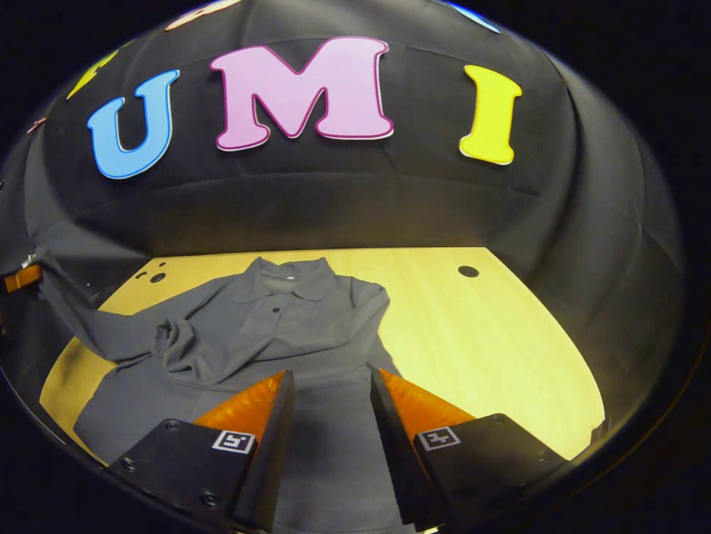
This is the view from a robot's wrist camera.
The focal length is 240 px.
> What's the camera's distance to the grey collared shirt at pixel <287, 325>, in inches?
15 inches
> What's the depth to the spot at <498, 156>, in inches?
17 inches
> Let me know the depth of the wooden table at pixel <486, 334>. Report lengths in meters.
0.37 meters
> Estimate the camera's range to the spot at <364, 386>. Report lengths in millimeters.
270 millimeters
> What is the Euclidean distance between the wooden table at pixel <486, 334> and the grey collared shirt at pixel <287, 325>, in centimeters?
36 centimeters
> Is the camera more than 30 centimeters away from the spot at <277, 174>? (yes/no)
Yes
